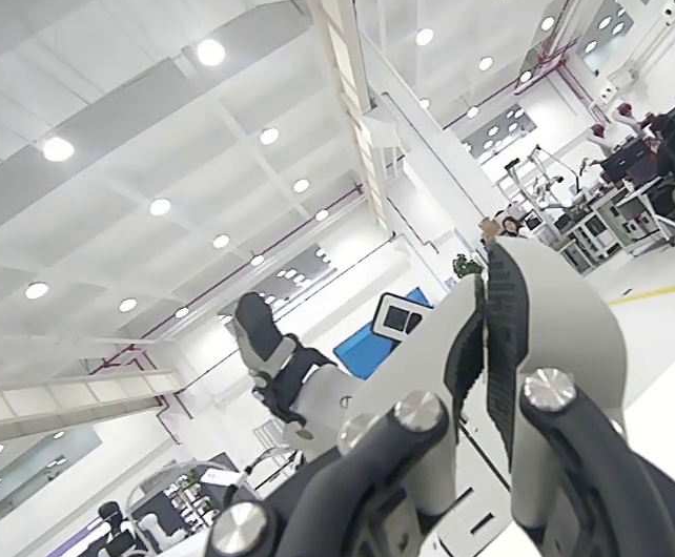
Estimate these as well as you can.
Question: Report the depth value at the surface at column 435, row 45.
a) 10.50 m
b) 19.48 m
c) 3.05 m
d) 5.66 m
Answer: d)

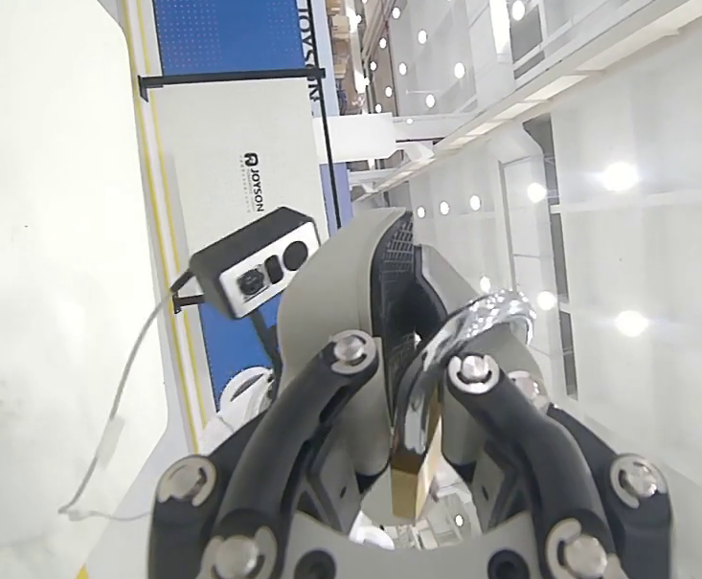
Question: Report the depth value at the surface at column 683, row 409.
a) 7.23 m
b) 12.16 m
c) 4.30 m
d) 20.45 m
Answer: c)

